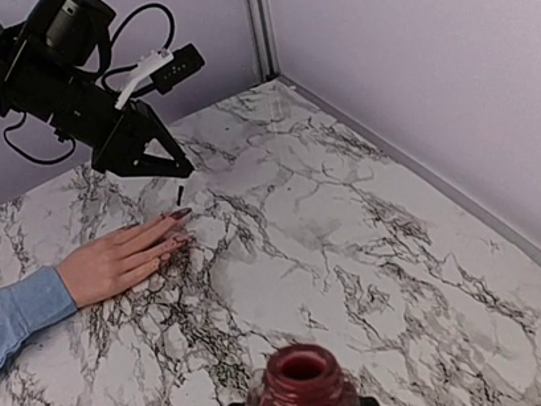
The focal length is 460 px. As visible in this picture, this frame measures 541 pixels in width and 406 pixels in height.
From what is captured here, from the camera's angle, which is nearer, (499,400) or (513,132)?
(499,400)

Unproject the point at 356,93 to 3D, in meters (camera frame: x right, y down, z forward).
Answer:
(0.122, -0.156, 0.631)

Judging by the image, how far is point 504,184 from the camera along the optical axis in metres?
0.445

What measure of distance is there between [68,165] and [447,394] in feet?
2.179

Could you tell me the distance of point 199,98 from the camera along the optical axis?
795mm

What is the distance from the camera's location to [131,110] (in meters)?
0.410

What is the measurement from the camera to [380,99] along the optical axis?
587 mm

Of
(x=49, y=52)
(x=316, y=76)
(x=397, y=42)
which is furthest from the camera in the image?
(x=316, y=76)

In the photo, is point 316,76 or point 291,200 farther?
point 316,76

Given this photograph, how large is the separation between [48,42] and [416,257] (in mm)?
400

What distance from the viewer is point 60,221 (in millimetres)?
577

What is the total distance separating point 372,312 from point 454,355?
0.279ft

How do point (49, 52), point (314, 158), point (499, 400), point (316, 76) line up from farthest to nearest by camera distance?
point (316, 76) → point (314, 158) → point (49, 52) → point (499, 400)

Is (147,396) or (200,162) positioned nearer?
(147,396)

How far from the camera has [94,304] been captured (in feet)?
1.501

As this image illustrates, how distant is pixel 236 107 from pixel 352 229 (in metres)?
0.330

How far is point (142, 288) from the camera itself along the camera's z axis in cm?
46.5

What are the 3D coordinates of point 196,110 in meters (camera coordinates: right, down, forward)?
(-0.134, -0.165, 0.802)

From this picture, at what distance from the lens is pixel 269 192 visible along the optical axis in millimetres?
550

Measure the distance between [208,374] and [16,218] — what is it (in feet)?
1.334

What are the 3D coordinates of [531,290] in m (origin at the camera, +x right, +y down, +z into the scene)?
(0.245, 0.084, 0.379)

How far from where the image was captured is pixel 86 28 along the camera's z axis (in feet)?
1.181

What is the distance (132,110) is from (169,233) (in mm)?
156
